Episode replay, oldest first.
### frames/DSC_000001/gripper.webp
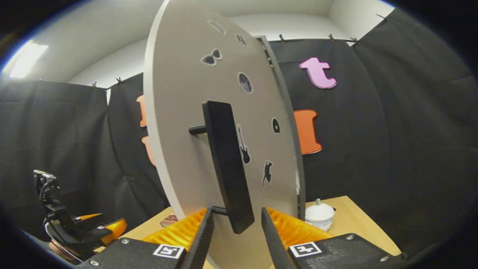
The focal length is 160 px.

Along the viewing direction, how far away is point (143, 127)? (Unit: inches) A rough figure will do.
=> Depth: 39 inches.
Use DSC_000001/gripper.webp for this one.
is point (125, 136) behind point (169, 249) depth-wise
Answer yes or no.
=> Yes
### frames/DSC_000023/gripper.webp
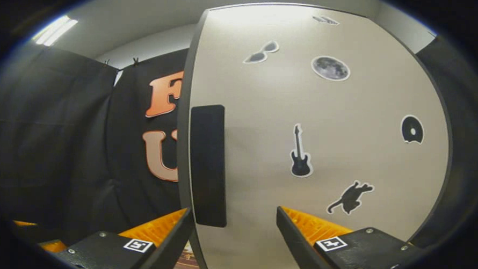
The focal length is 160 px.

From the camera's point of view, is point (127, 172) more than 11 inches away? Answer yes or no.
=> Yes
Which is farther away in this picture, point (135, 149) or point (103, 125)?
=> That would be point (135, 149).
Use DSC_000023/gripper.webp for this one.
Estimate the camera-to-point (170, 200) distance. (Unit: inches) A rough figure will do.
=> The camera is 29 inches from point (170, 200).
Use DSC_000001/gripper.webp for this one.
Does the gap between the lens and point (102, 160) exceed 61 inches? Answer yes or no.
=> No
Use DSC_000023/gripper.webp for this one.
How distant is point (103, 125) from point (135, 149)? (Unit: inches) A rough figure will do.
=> Looks like 10 inches.
